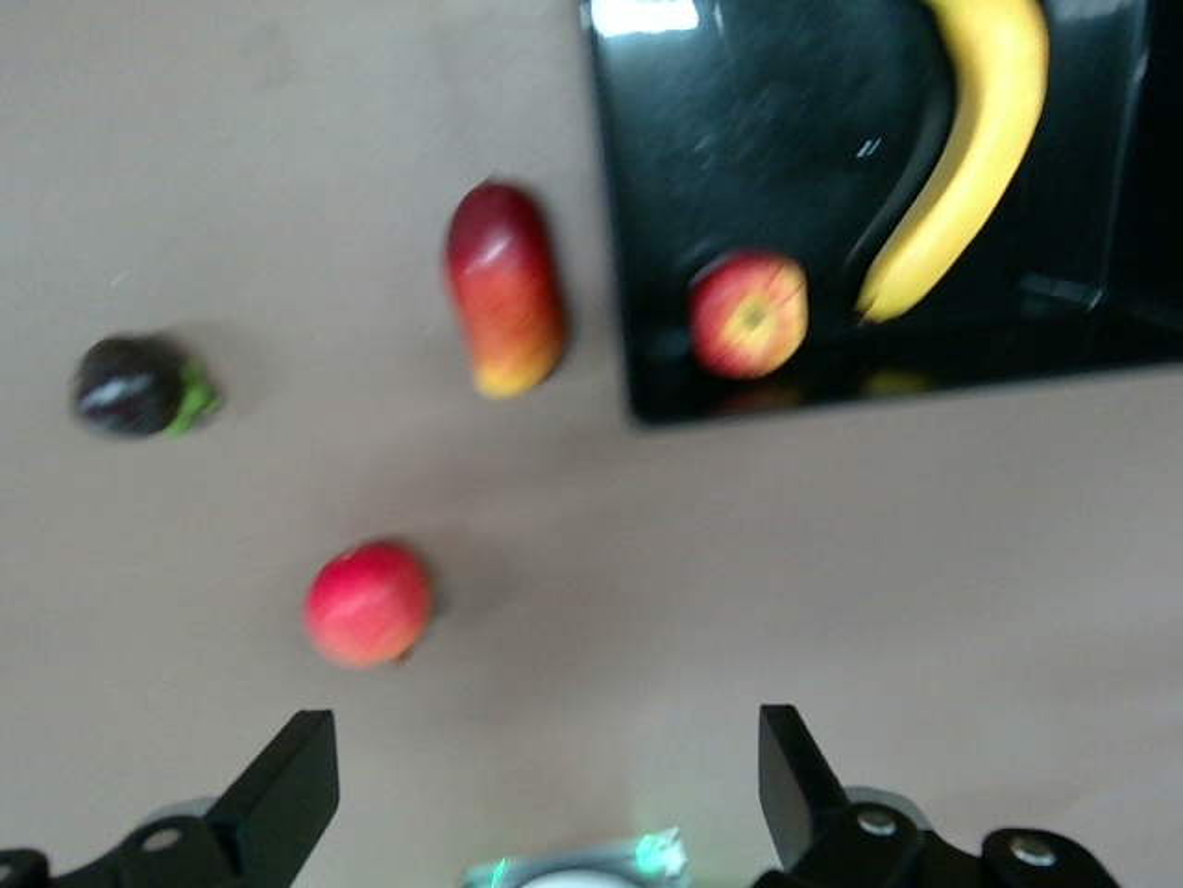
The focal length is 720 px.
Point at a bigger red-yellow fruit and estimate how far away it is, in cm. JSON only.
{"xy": [500, 267], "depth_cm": 38.2}
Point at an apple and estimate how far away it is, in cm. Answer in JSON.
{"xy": [749, 304], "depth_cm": 38.9}
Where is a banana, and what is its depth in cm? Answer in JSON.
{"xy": [995, 37], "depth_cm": 36.9}
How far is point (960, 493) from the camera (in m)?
0.503
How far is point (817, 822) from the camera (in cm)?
11.3
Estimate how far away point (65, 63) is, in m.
0.391
